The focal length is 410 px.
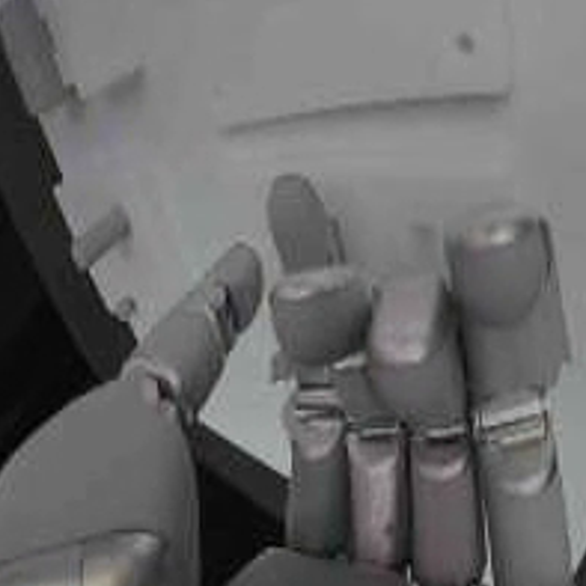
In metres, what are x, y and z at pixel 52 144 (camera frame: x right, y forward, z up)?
(-0.197, 0.290, 0.101)

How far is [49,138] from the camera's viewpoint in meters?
0.291

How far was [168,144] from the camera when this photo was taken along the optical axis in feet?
0.625

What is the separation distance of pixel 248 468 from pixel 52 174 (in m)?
0.294

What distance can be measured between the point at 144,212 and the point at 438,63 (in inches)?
6.93

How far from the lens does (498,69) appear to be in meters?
0.084

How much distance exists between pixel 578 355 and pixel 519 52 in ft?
0.261

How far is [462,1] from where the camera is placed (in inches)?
3.22

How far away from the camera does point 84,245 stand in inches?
8.40

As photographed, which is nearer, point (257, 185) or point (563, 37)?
point (563, 37)

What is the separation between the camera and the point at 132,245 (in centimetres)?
24.8

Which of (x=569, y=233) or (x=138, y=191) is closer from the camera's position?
(x=569, y=233)

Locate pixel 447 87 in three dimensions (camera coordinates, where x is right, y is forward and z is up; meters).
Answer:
(0.039, 0.094, 0.042)

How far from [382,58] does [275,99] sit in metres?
0.042

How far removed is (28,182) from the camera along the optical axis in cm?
39.7

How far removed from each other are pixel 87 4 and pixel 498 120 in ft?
0.571

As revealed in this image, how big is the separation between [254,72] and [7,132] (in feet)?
1.269

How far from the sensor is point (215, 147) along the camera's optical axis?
0.560ft

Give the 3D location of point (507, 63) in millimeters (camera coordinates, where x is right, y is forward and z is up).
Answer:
(50, 83, 44)

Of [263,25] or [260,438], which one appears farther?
[260,438]

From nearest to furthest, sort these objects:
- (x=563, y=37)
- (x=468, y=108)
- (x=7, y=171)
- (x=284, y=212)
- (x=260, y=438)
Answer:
(x=563, y=37), (x=468, y=108), (x=284, y=212), (x=260, y=438), (x=7, y=171)

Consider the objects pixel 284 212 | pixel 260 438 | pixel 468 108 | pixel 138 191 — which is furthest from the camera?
pixel 260 438

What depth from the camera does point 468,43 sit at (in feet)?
0.281
